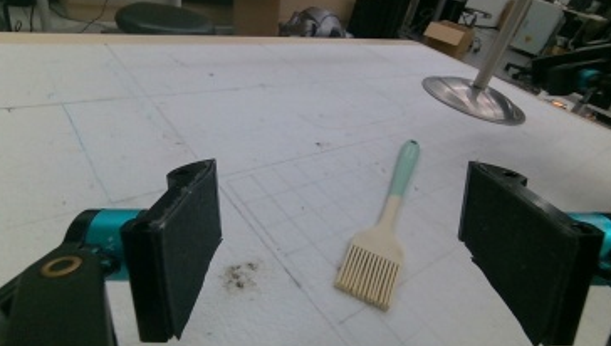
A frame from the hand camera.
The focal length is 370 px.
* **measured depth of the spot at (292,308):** 179 millimeters
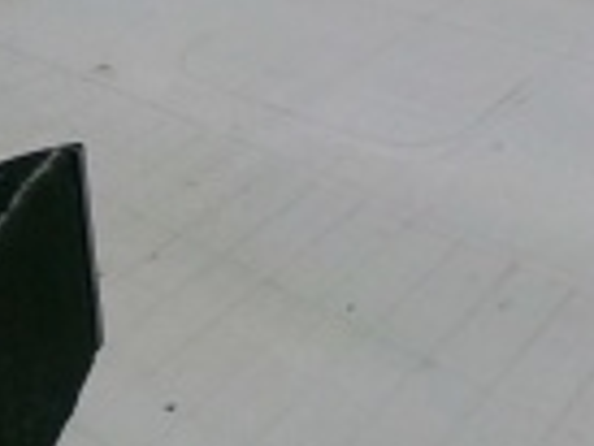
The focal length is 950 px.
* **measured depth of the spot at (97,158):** 355 millimeters
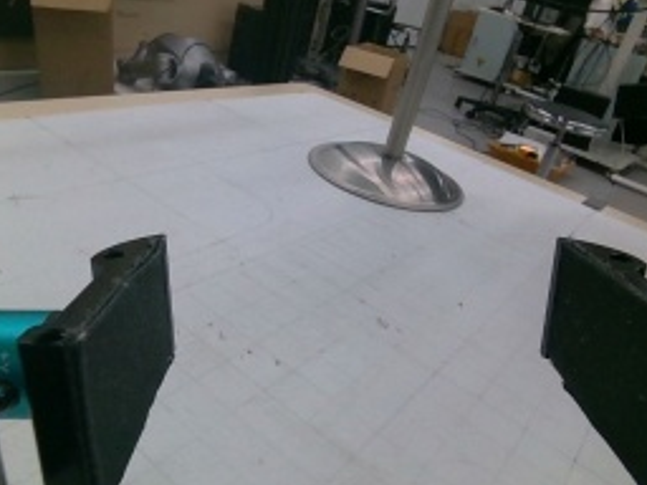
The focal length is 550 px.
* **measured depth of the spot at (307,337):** 280 millimeters
